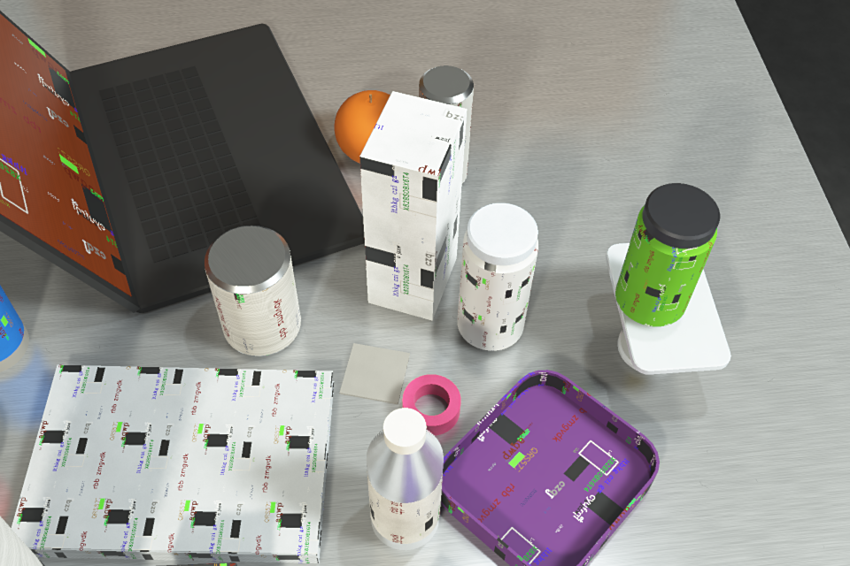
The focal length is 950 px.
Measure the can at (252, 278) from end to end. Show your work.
Actual size ≈ 12.4 cm
Opposite edges: (238, 228), (273, 353)
Size in pixels = √((273 − 238)² + (353 − 228)²) = 130 px
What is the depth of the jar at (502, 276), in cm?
81.8
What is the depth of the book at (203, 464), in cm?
80.5
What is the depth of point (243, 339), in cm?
86.5
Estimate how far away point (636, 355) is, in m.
0.807
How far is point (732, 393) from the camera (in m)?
0.876
